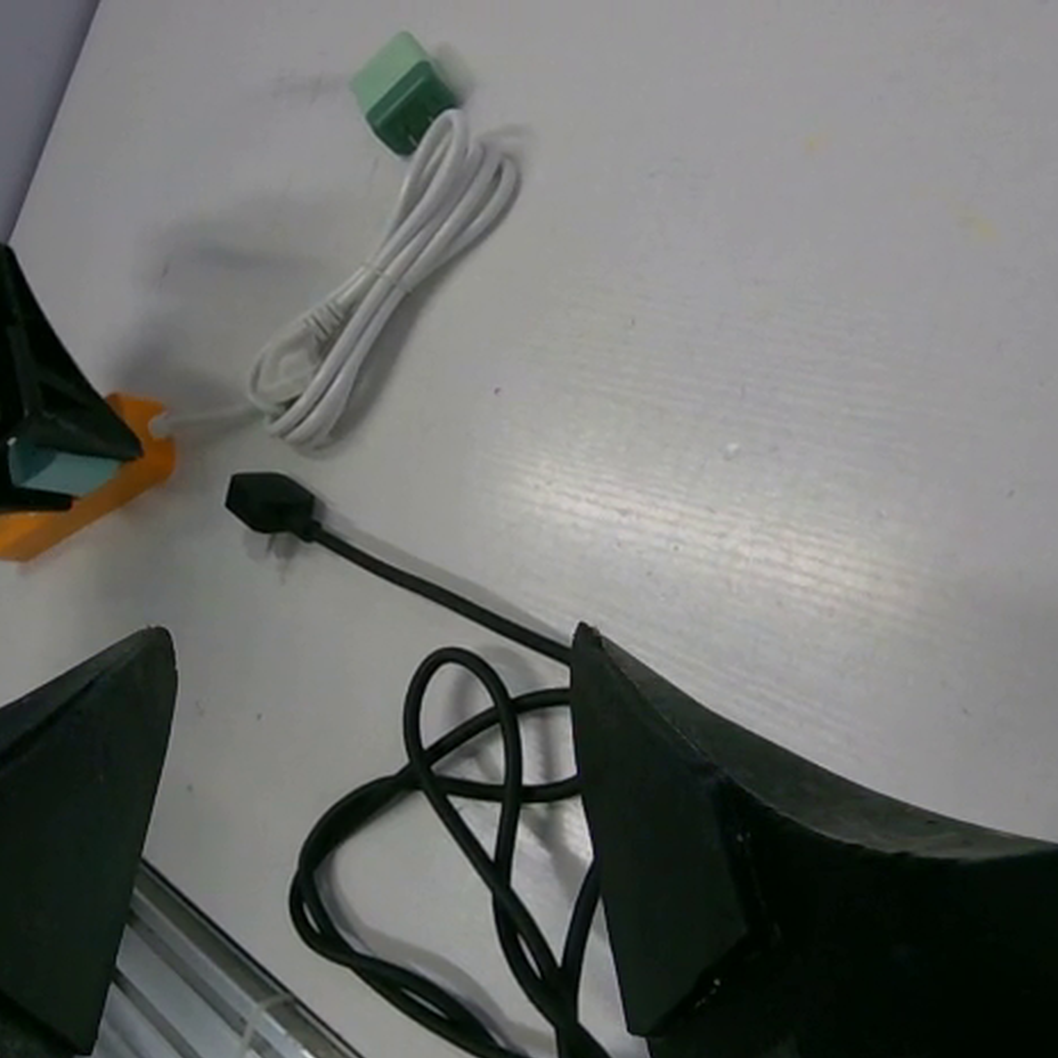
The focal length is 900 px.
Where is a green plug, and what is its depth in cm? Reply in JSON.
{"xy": [404, 92], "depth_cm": 43.4}
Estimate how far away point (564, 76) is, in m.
0.409
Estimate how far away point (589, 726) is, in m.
0.131
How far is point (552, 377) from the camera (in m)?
0.380
